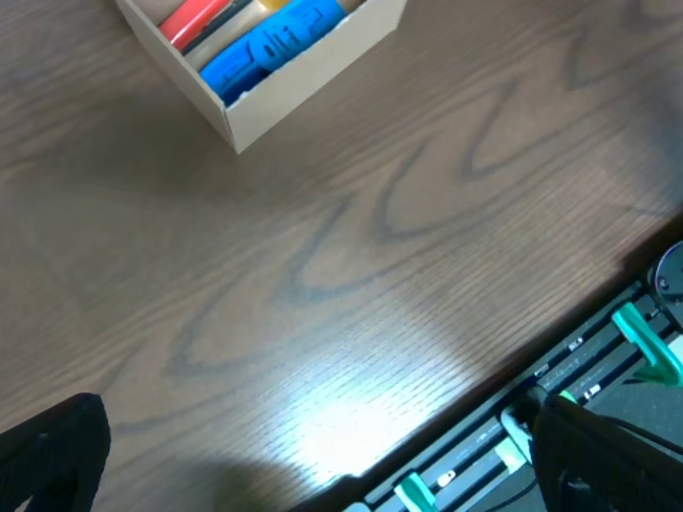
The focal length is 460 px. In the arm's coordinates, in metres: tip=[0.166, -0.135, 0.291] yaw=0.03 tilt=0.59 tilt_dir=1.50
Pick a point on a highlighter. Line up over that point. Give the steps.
Highlighter: pixel (286, 34)
Going straight down, the gripper lands at: (289, 341)
Error right in the picture ≈ -0.009 m
Error up in the picture ≈ 0.257 m
Picture right, in the arm's axes = (cos(yaw), sin(yaw)) = (cos(0.03), sin(0.03)) = (1.000, 0.030)
Picture up, in the arm's axes = (-sin(yaw), cos(yaw)) = (-0.030, 1.000)
Move = error right × picture right + error up × picture up = -0.009 × (1.000, 0.030) + 0.257 × (-0.030, 1.000) = (-0.017, 0.257) m
Target = tip + move = (0.166, -0.135) + (-0.017, 0.257) = (0.149, 0.122) m
Length of the move = √((-0.017)² + 0.257²) = 0.258 m
Lined up to begin with (within 0.02 m)? 0.258 ≥ 0.02, so no
